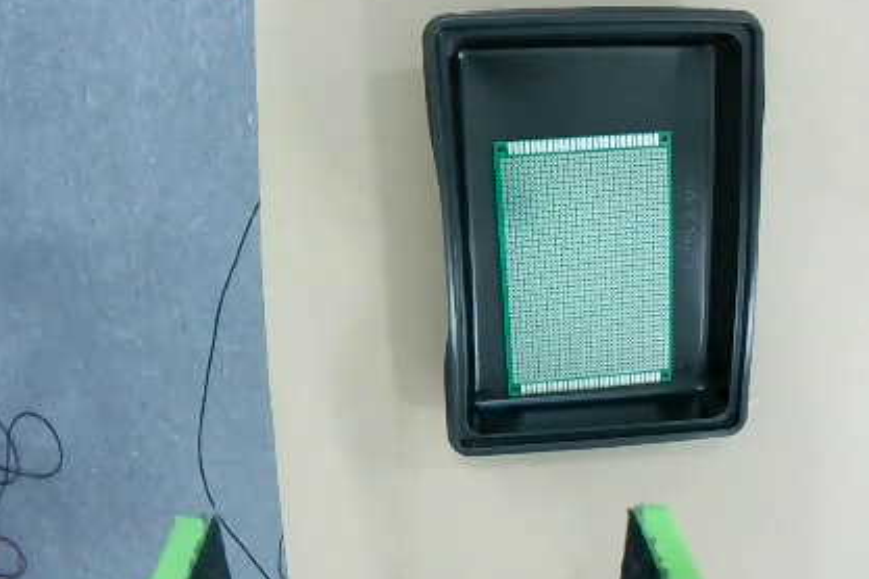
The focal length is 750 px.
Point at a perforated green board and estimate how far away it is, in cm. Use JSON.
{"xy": [584, 200], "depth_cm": 32.4}
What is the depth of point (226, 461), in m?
1.36
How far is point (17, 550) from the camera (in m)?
1.45
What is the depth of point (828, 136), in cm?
31.7
